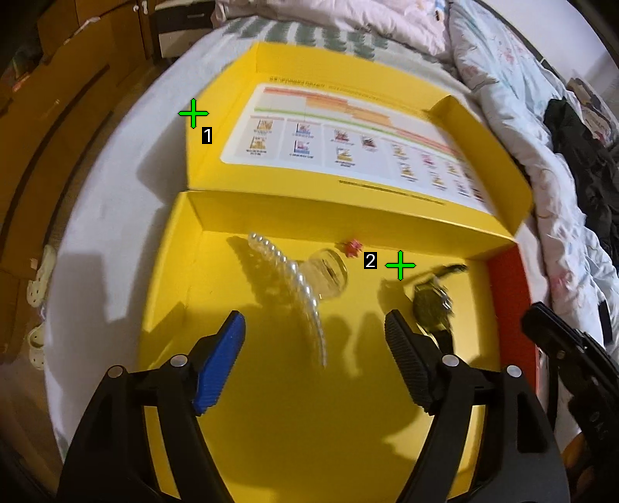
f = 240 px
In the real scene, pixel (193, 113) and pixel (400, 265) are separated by 21.5 cm, point to point.
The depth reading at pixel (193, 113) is 13.2 cm.
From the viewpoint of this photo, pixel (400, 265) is 21.4 cm away.
